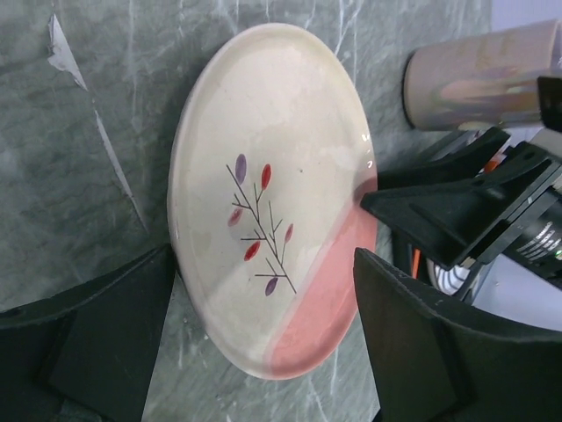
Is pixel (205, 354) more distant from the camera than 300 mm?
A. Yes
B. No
B
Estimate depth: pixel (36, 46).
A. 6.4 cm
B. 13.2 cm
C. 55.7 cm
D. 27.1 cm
B
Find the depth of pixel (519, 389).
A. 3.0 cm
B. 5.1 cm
B
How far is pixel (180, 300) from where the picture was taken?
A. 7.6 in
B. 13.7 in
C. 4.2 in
A
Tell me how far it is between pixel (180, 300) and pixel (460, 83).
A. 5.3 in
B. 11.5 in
B
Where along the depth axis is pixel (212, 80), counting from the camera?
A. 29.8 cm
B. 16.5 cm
B
